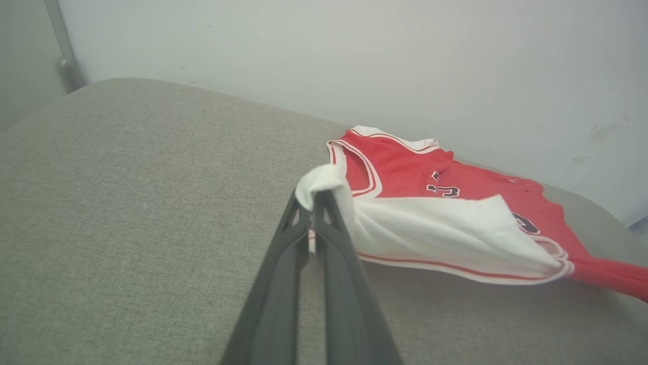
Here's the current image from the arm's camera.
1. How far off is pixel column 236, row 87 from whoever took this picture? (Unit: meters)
About 0.629 m from the camera.
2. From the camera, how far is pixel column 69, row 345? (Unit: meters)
It's 0.142 m away.
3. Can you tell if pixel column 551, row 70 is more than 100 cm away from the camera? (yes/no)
No
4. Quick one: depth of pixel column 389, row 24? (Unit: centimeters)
About 51.3 cm from the camera.
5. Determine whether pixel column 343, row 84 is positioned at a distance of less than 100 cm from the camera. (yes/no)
Yes
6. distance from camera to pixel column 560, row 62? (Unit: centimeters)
Pixel column 560, row 62 sits about 53.8 cm away.
